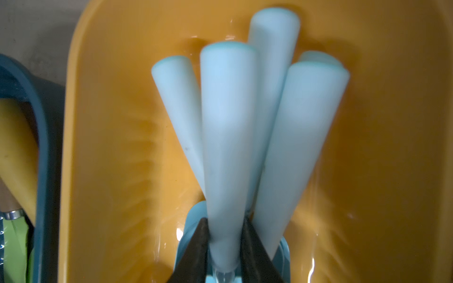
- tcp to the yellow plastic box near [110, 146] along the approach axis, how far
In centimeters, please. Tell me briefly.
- 2.3 cm.
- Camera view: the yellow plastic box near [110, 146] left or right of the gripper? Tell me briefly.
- Left.
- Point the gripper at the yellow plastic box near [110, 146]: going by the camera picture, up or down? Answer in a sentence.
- Nudge it up.
